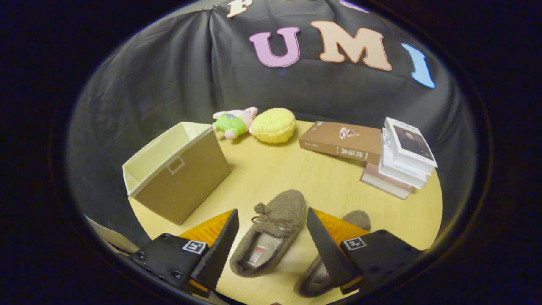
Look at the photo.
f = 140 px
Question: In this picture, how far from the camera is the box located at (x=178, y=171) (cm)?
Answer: 25.0 cm

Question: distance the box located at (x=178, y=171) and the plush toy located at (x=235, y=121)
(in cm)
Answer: 33.1 cm

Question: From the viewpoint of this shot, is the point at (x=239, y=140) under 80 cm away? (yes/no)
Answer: yes

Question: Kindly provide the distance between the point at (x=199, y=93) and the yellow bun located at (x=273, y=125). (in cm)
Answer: 65.1 cm

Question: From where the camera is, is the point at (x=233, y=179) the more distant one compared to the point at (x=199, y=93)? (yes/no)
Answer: no

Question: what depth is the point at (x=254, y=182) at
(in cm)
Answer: 37.4 cm

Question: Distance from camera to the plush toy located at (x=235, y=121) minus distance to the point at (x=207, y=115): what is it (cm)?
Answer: -32.3 cm

